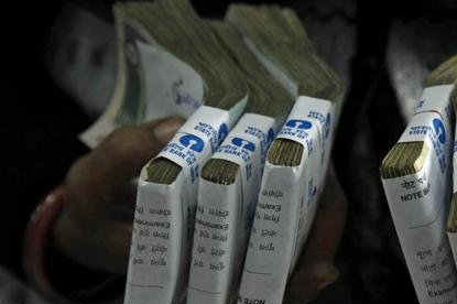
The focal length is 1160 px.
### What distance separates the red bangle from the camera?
59.1 cm

